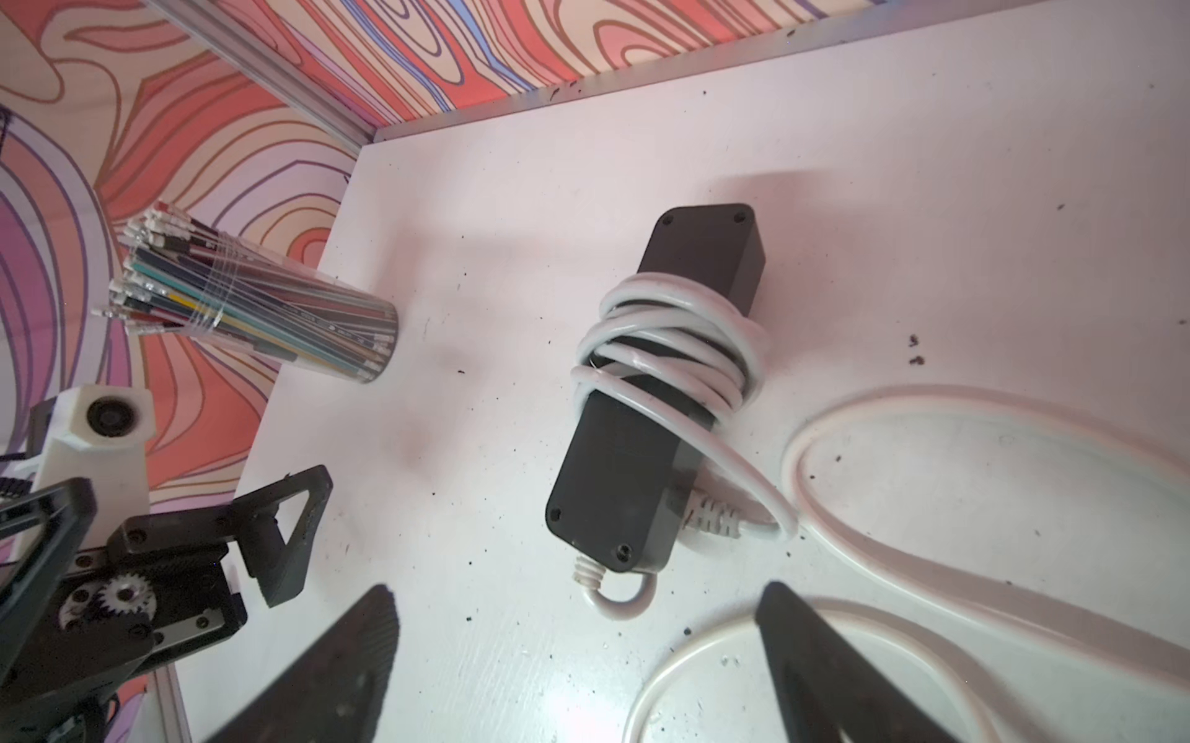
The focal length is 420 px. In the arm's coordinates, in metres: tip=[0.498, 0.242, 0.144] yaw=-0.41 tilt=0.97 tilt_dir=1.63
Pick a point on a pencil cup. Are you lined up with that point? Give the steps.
Pencil cup: at (204, 285)
Spot straight below the gripper: (728, 576)
Error right in the image ≈ -0.310 m
Error up in the image ≈ 0.173 m
Image right, in the arm's axes = (cos(yaw), sin(yaw)) = (cos(-0.41), sin(-0.41)) = (0.917, -0.399)
Image up, in the arm's axes = (-sin(yaw), cos(yaw)) = (0.399, 0.917)
Move = error right · image right + error up · image up = -0.310 · (0.917, -0.399) + 0.173 · (0.399, 0.917) = (-0.215, 0.282) m
New position = tip + move = (0.498, 0.242) + (-0.215, 0.282) = (0.283, 0.524) m
Length of the move = √((-0.215)² + 0.282²) = 0.355 m
Lined up (within 0.02 m)? 0.355 ≥ 0.02, so no
